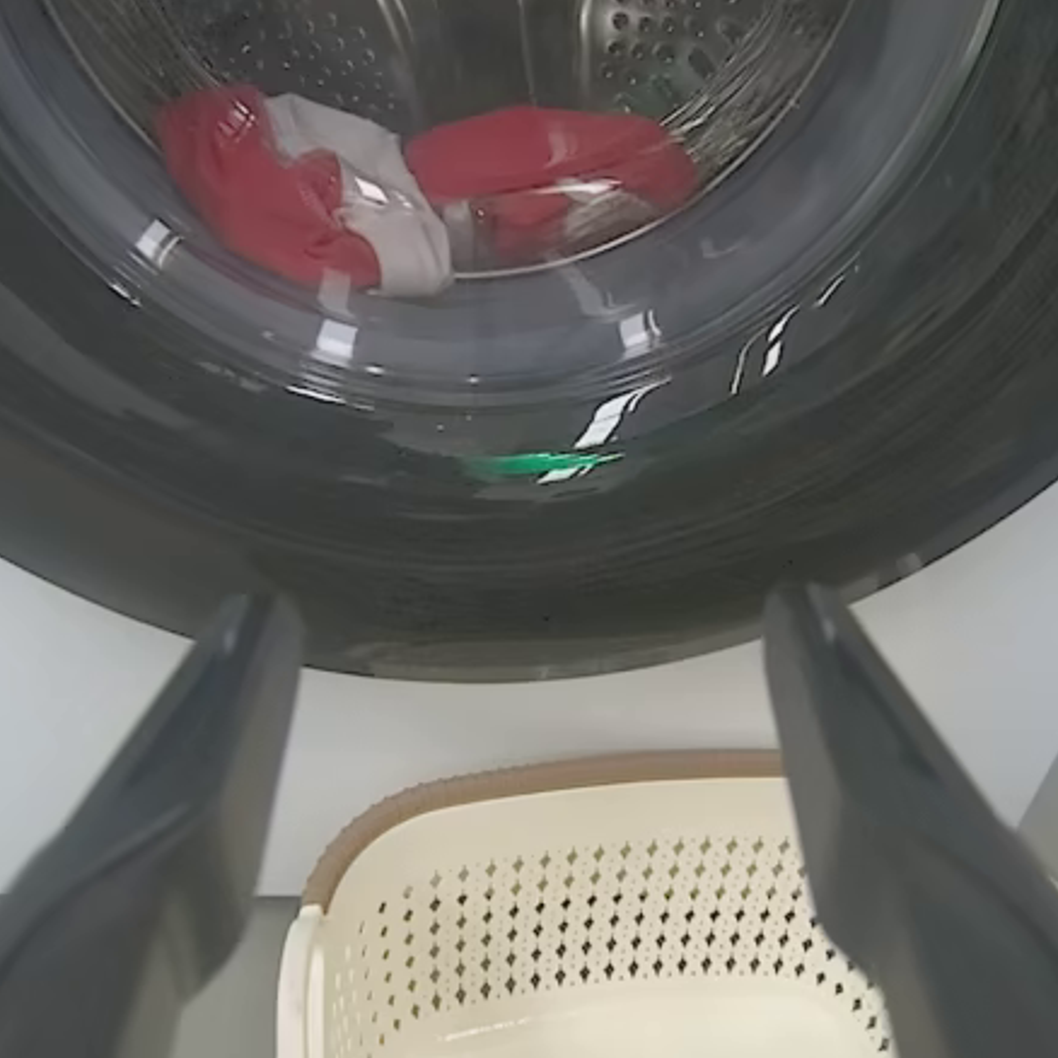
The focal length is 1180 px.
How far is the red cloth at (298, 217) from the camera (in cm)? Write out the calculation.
True span ≈ 8.8 cm
Opposite edges: (180, 99), (368, 287)
Apparent span = √((368 - 180)² + (287 - 99)²) = 266 px
Distance from the camera = focal length · true span / apparent span = 1180 · 8.8 / 266 = 39.0 cm
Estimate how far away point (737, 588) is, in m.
0.408
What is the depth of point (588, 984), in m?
0.571
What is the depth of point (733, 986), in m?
0.582
